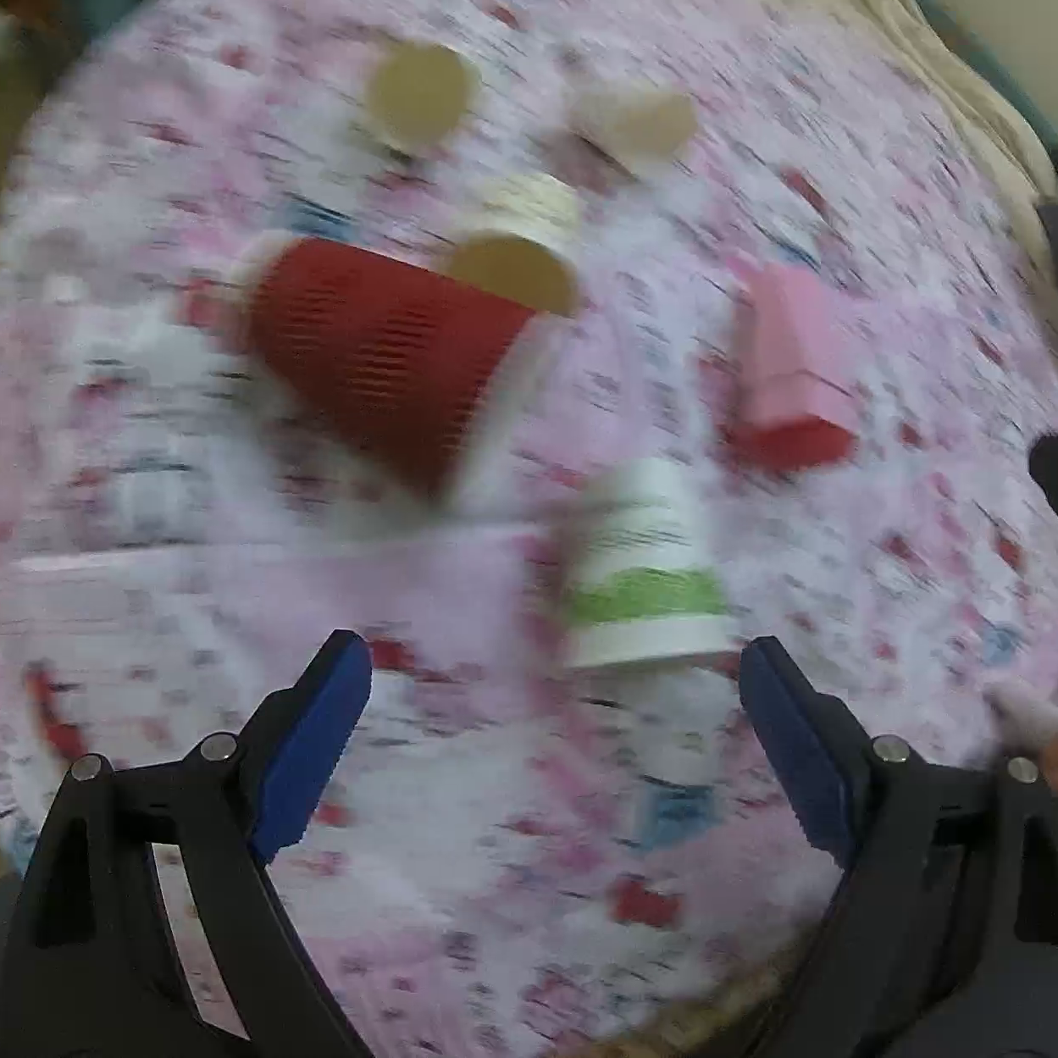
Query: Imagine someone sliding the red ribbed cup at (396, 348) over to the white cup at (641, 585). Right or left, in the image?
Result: right
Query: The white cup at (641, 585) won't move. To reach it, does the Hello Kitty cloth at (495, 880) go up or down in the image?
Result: up
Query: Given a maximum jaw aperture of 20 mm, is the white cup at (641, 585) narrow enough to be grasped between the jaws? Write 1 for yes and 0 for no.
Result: 0
